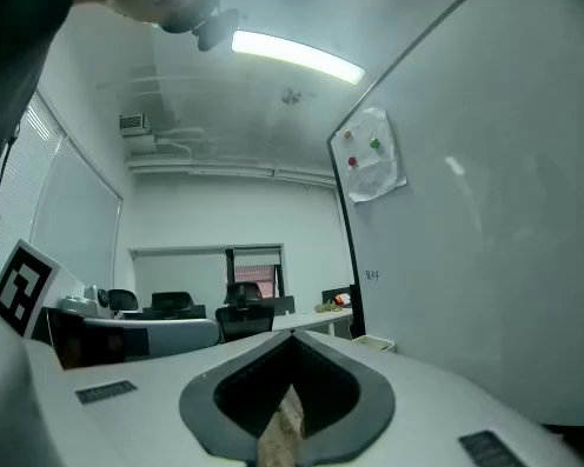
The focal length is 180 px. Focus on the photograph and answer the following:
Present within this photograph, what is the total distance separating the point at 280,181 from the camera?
3030 millimetres

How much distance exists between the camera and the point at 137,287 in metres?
1.973

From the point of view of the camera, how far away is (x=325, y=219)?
3122 millimetres

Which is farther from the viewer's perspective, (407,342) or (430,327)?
(407,342)

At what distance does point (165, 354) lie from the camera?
9.1 centimetres

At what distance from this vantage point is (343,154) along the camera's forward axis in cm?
59.7

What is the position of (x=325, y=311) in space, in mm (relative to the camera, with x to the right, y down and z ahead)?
(459, 1054, 2258)

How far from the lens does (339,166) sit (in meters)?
0.620

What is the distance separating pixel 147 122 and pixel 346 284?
3736 millimetres

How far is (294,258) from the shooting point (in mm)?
2744

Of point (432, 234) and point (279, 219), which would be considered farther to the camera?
point (279, 219)

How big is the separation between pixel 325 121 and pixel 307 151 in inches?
26.10

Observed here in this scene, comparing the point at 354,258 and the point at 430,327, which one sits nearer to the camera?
the point at 430,327

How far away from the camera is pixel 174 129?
2031 millimetres

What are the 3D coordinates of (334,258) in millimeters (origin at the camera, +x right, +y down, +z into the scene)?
(733, 416, 2954)

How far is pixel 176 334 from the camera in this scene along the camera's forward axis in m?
0.102

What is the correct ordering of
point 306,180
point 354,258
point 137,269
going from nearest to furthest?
1. point 354,258
2. point 137,269
3. point 306,180

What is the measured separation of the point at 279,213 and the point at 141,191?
88.11 inches

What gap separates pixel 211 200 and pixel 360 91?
2532 millimetres

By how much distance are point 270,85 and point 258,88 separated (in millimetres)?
147

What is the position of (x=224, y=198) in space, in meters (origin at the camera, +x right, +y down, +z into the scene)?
(-1.049, -0.559, 2.662)

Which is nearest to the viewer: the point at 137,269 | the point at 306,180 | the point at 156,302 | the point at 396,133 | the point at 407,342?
the point at 407,342

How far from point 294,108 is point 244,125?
74.5 cm
